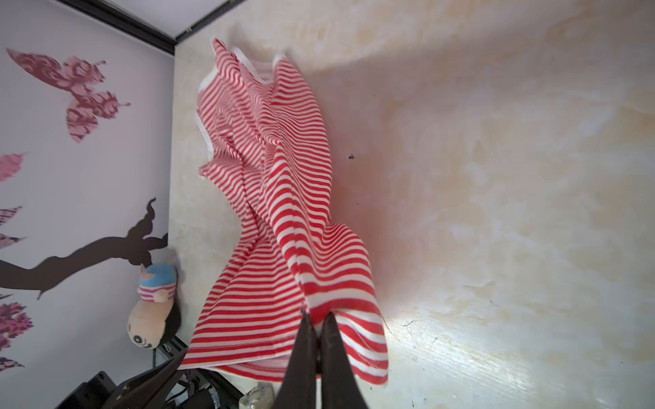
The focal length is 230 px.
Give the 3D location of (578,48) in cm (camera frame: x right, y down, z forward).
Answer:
(21.8, -11.6, 19.2)

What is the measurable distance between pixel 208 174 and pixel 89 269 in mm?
422

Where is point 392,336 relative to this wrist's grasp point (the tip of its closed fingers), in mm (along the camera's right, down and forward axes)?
(89, 108, 181)

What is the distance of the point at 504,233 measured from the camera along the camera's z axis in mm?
217

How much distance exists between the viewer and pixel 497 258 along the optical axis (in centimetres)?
22.0

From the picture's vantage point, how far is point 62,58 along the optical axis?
1.607 feet

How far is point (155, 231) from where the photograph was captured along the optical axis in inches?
25.49

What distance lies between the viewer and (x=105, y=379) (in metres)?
0.254

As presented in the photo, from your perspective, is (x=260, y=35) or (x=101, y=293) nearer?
(x=260, y=35)

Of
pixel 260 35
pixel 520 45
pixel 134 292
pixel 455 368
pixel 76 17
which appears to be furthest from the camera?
pixel 134 292

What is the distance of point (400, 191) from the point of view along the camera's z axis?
273mm

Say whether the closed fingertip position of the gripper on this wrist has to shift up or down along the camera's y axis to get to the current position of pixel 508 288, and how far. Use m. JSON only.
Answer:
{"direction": "down", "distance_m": 0.032}

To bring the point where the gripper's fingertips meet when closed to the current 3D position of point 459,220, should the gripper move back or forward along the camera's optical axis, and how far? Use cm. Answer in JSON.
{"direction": "forward", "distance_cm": 14.4}

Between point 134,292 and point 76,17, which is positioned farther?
point 134,292

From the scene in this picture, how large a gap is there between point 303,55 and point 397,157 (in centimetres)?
21.8

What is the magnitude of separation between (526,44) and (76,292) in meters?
0.881

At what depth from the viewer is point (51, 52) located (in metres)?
0.476

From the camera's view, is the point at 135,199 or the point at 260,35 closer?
the point at 260,35

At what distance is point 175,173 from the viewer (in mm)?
595

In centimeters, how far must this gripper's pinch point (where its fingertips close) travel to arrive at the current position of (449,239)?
20.4

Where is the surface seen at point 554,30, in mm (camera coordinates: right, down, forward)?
(206, -135, 200)

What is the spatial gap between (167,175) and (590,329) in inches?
32.65

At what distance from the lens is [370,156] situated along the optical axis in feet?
0.969

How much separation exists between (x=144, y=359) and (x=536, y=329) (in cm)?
87.2

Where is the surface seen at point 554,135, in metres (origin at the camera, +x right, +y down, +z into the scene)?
(0.205, -0.049, 0.199)

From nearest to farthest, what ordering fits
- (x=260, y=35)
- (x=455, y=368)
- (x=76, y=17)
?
(x=455, y=368)
(x=260, y=35)
(x=76, y=17)

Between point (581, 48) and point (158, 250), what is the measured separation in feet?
2.824
